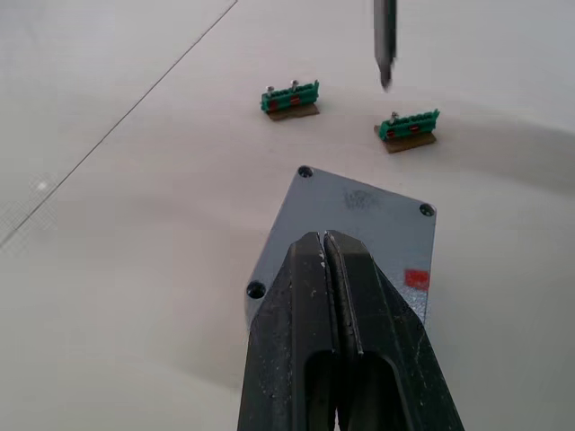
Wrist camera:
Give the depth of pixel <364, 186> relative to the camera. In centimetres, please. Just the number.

17.3

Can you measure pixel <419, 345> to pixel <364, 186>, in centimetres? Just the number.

11.9

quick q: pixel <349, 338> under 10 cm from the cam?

Yes

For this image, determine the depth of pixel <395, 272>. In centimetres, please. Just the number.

14.9

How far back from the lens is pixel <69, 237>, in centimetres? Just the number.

20.6

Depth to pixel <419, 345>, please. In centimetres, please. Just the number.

6.1

